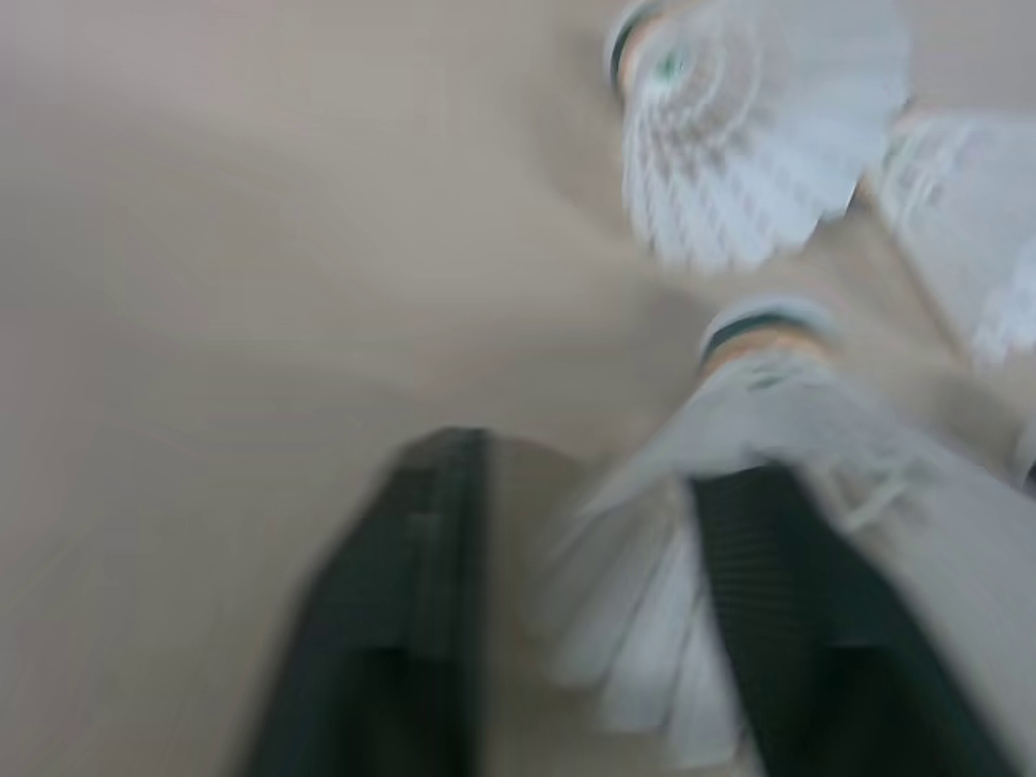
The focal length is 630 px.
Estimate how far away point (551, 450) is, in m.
0.111
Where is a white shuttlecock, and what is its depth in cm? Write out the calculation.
Position in the image: (764, 104)
Edge pixels: (624, 135), (887, 135)
Span in pixels = 887 - 624 = 263 px
Actual span ≈ 6.7 cm
Distance from the camera = focal length * actual span / span in pixels = 630 * 6.7 / 263 = 16.0 cm
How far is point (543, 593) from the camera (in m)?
0.099
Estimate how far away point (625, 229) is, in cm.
15.4
